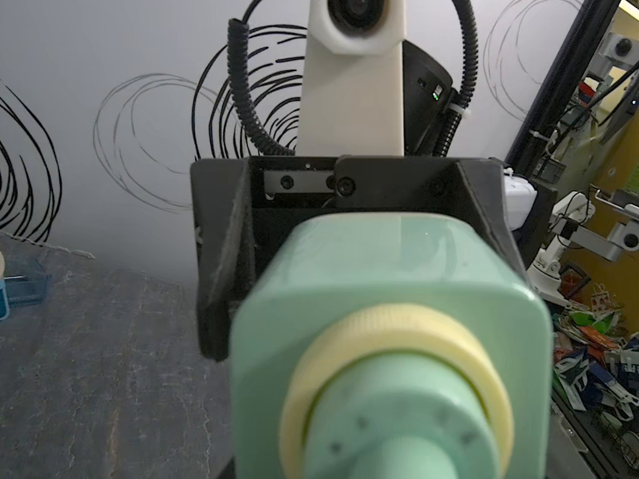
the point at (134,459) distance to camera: 0.412 m
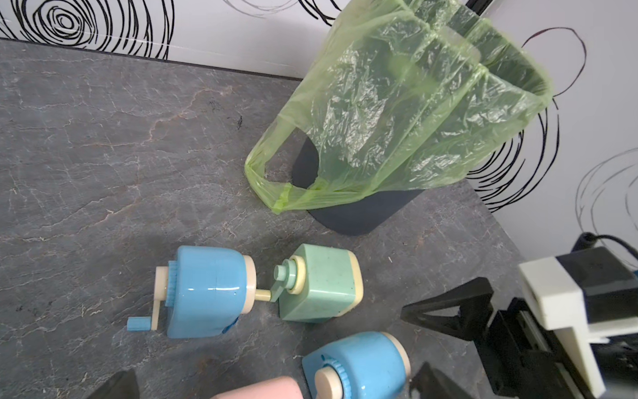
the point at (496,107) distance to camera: 0.271 m
